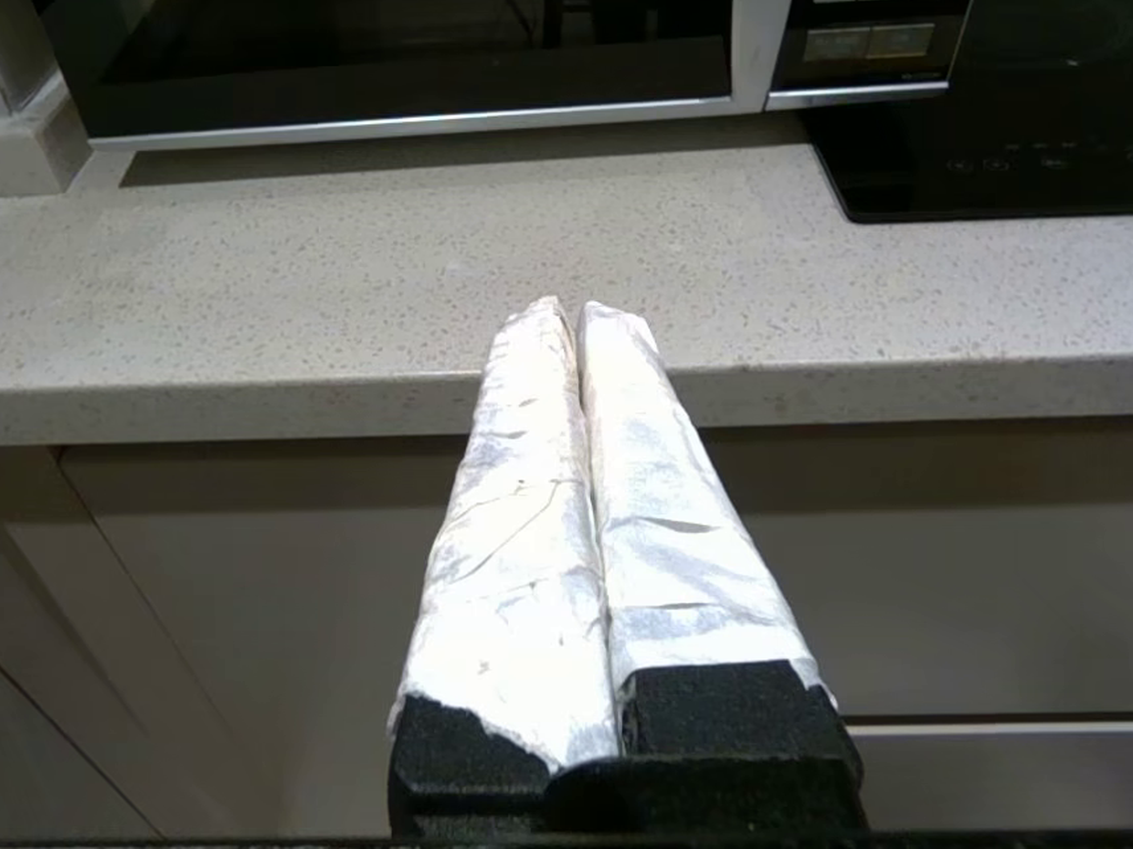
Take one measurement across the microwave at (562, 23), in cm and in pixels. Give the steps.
Real size ≈ 48.3 cm
Edges: (43, 23), (964, 23)
Apparent size = 964 - 43 = 921 px
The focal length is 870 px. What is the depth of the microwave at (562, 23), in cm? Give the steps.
Distance = focal length · real size / apparent size = 870 · 48.3 / 921 = 45.6 cm
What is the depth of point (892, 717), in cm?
61.1
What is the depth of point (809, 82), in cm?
46.8
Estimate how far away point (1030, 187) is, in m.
0.433
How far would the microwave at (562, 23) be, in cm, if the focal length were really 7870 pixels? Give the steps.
Distance = focal length · real size / apparent size = 7870 · 48.3 / 921 = 412.7 cm
